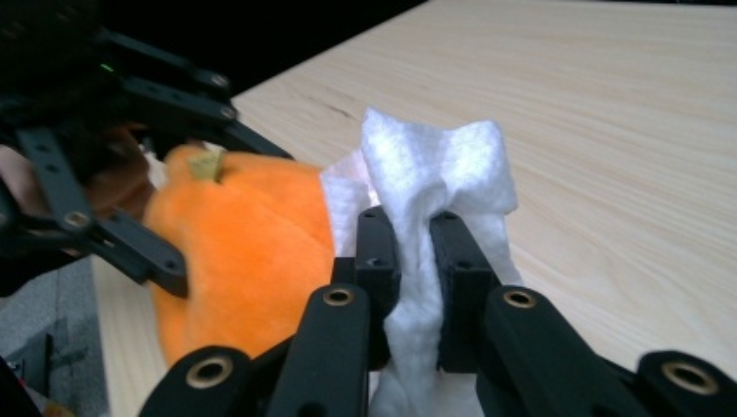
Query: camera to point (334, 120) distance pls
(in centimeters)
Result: 38.9 cm
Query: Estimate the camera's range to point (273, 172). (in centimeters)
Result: 12.9 cm
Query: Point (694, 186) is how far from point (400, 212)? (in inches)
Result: 8.8 in
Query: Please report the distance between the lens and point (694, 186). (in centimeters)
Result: 21.9 cm
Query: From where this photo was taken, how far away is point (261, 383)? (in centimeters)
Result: 6.2 cm
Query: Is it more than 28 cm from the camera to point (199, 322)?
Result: no
